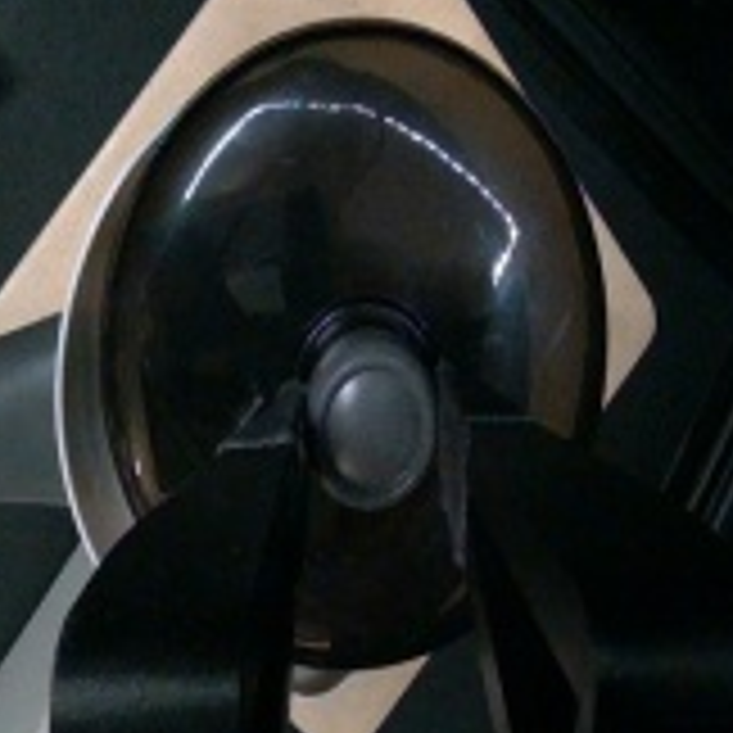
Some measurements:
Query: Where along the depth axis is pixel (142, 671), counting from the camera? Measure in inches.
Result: approximately 2.8 in
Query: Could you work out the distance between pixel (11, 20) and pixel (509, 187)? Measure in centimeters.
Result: approximately 25.6 cm
